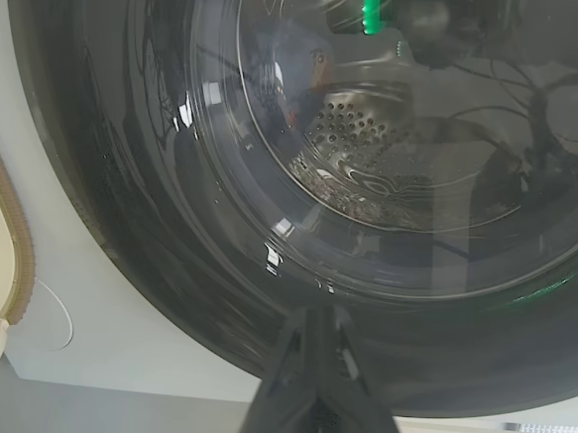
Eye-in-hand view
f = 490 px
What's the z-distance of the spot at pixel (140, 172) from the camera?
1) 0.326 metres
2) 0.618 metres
1) 0.326 metres
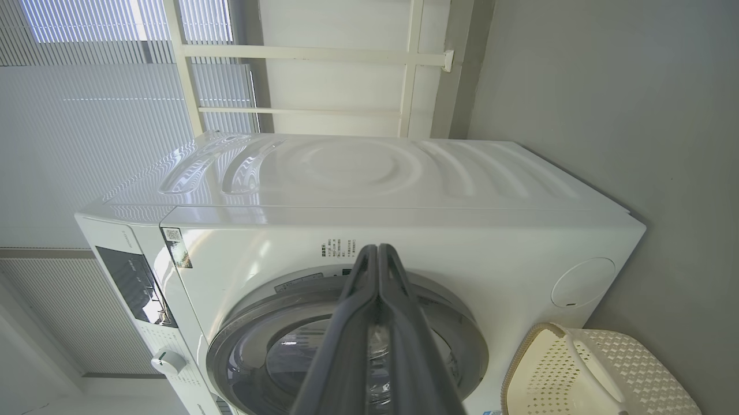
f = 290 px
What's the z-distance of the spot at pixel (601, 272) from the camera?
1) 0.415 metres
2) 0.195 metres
1) 0.415 metres
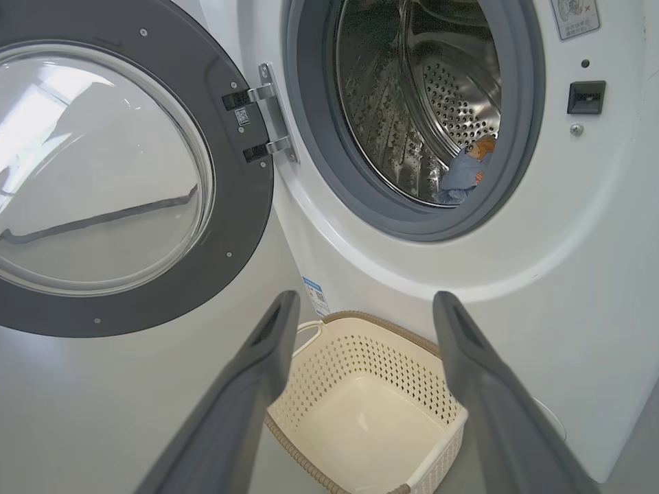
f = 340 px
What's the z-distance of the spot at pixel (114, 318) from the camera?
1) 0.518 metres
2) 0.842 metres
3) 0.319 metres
1) 0.518 metres
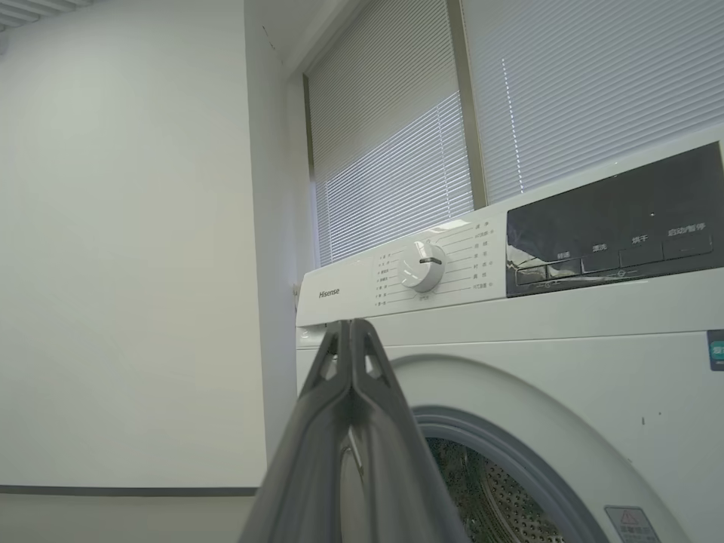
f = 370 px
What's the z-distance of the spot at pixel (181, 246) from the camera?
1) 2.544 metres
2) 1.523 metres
2) 1.523 metres
